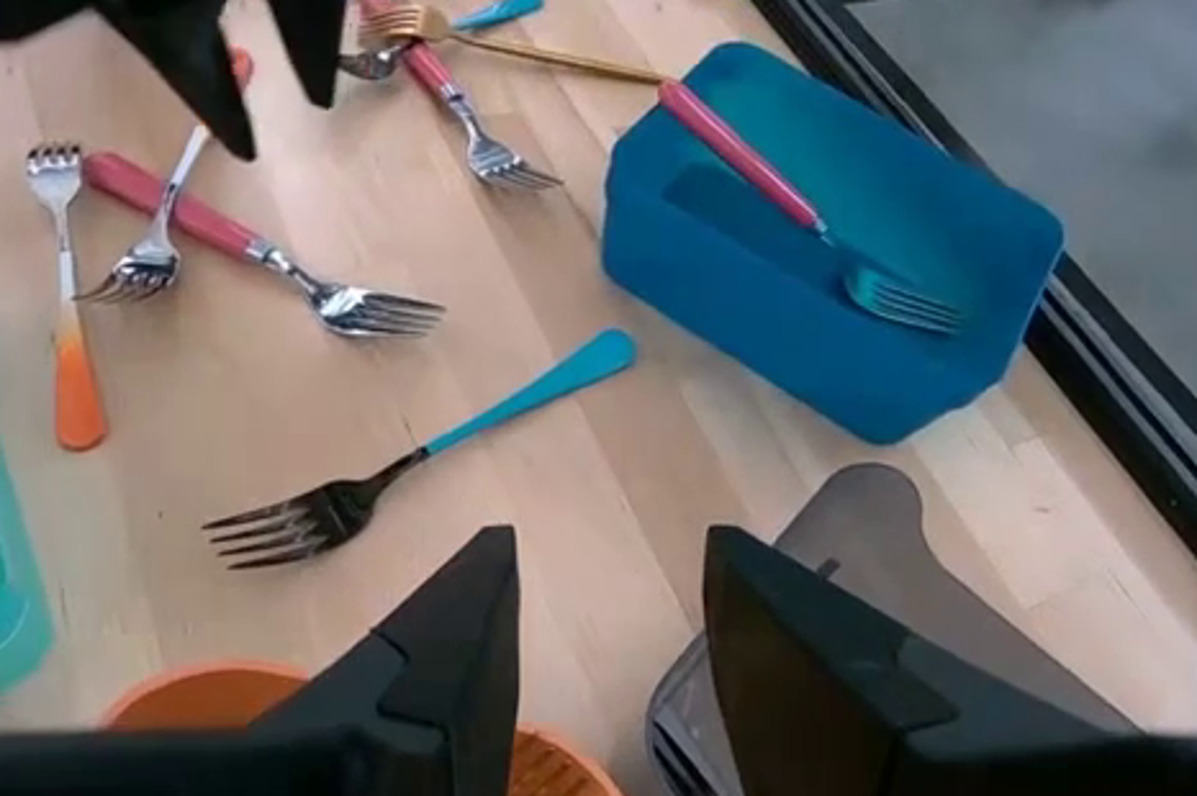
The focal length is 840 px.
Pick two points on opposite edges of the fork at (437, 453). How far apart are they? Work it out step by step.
True size ~ 19.3 cm
Opposite edges: (226, 556), (633, 359)
Size in the image = sqrt((633 - 226)**2 + (556 - 359)**2) = 452 px
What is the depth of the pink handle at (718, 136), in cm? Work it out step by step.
True size ~ 10.5 cm
Opposite edges: (662, 84), (821, 230)
Size in the image = sqrt((821 - 662)**2 + (230 - 84)**2) = 216 px
Depth = focal length * true size / size in the image = 840 * 10.5 / 216 = 40.8 cm
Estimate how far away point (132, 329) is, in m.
0.35
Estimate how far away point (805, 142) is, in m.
0.42
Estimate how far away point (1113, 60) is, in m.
2.12
